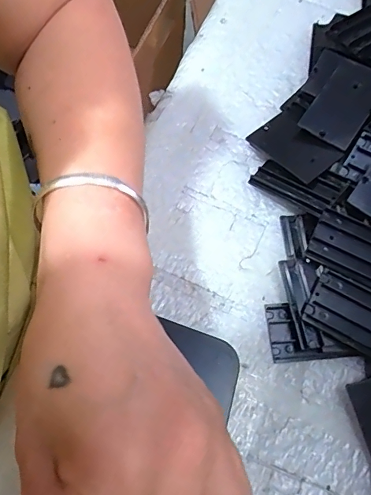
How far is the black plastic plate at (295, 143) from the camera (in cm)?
29.6
